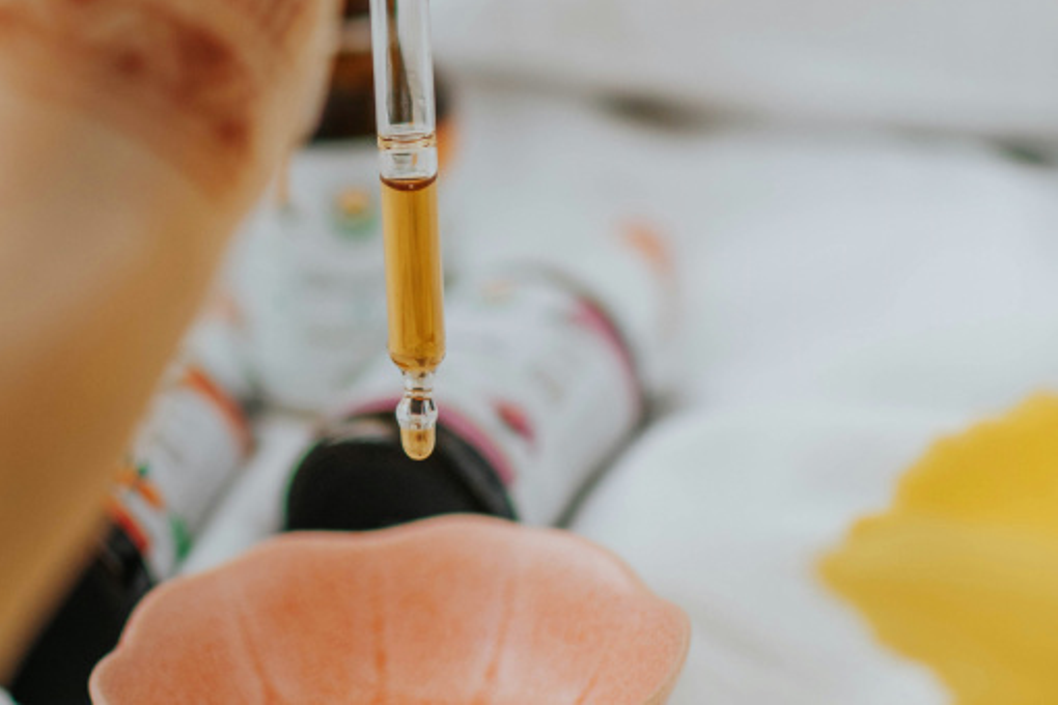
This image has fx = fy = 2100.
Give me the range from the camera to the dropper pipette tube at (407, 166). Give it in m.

That's 0.261 metres.

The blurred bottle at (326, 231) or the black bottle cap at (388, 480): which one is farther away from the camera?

The blurred bottle, I'd say.

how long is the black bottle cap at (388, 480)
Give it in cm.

Probably 3.0 centimetres.

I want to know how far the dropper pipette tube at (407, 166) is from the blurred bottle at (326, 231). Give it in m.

Best guess: 0.105 metres.

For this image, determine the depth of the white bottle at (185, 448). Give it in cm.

I'd say 33.1 centimetres.

